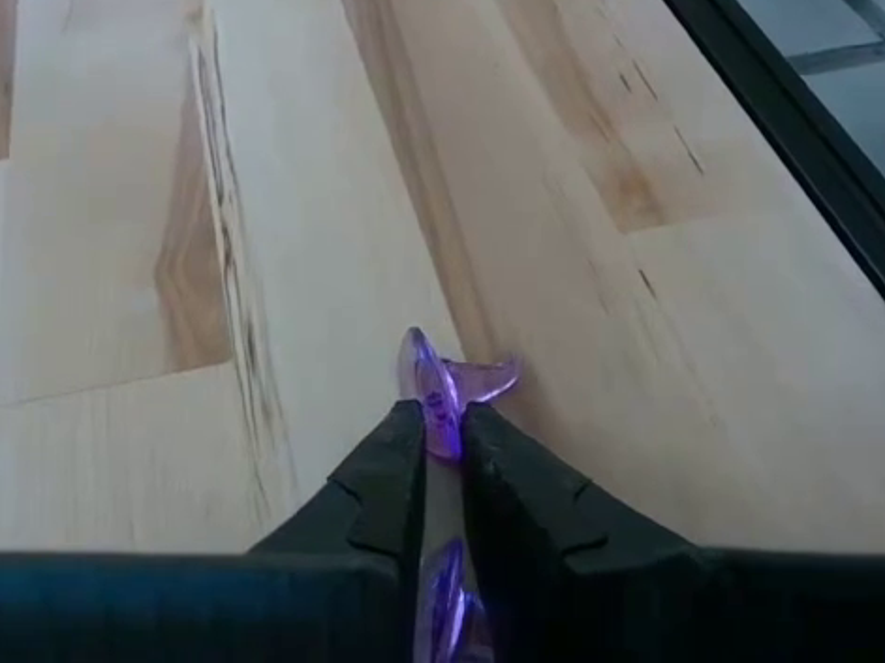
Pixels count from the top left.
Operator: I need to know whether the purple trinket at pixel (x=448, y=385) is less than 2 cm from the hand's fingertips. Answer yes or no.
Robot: Yes
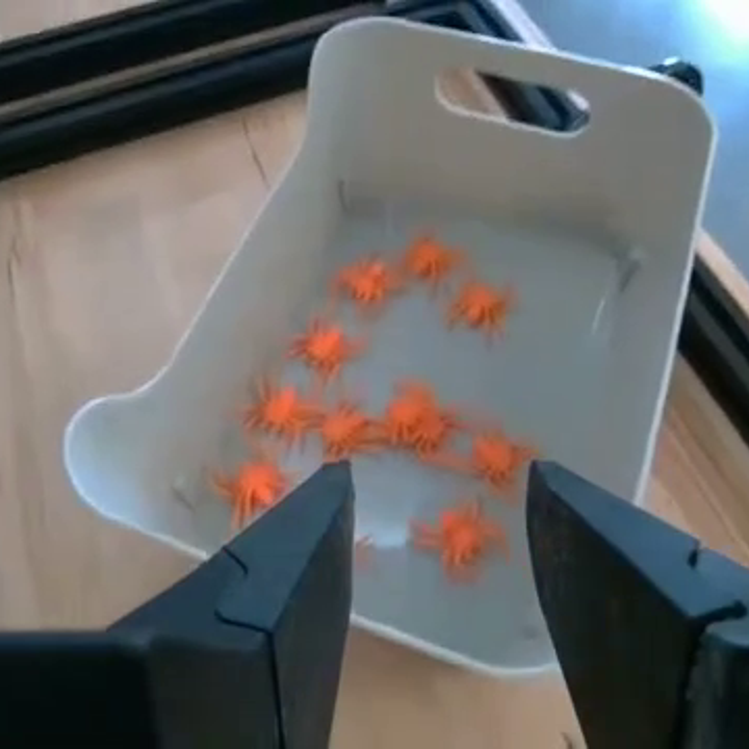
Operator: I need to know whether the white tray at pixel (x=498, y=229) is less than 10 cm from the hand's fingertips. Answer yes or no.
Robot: No
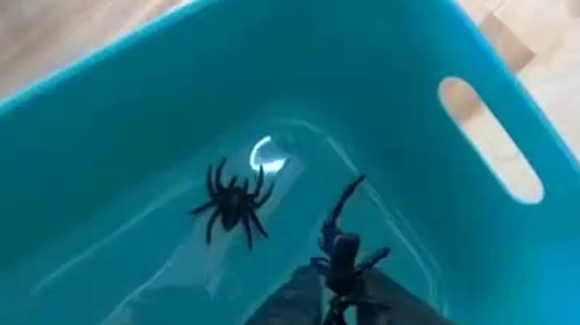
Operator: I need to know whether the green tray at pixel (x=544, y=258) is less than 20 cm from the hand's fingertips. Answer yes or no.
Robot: Yes
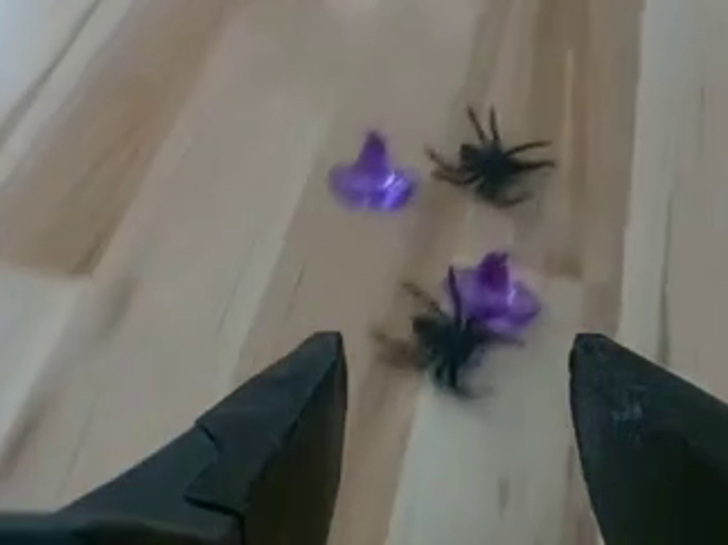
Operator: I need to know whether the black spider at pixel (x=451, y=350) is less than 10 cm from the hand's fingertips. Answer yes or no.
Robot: Yes
